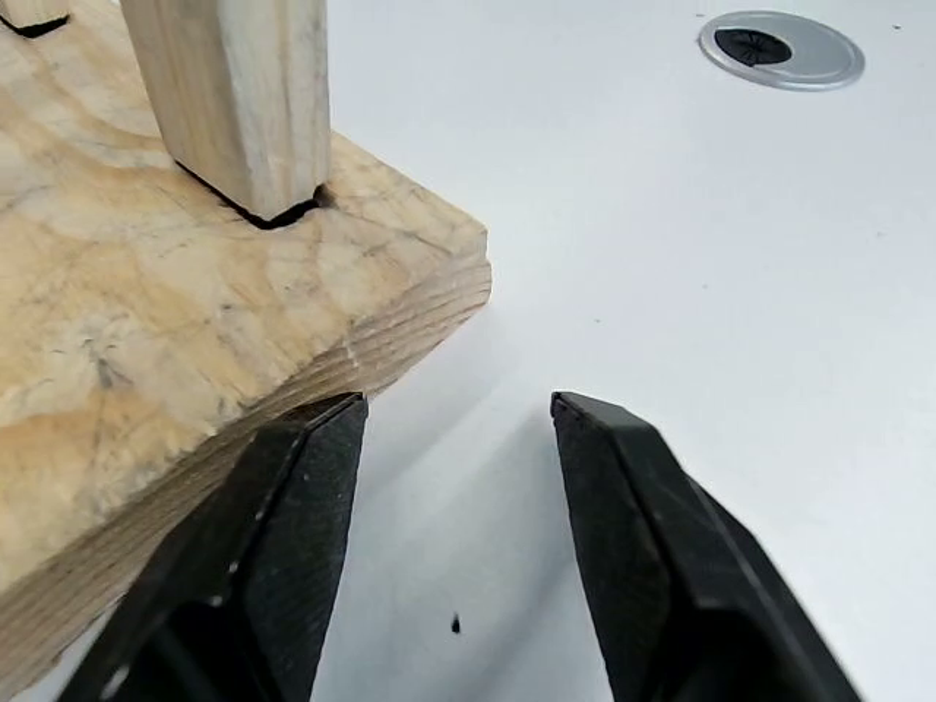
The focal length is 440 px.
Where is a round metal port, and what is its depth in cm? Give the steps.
Position in the image: (778, 50)
Opposite edges: (699, 35), (863, 65)
Apparent span = sqrt((863 - 699)**2 + (65 - 35)**2) = 167 px
Actual span ~ 7.1 cm
Distance = focal length * actual span / apparent span = 440 * 7.1 / 167 = 18.7 cm
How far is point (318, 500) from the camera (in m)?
0.07
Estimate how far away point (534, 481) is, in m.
0.11
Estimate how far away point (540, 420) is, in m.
0.12
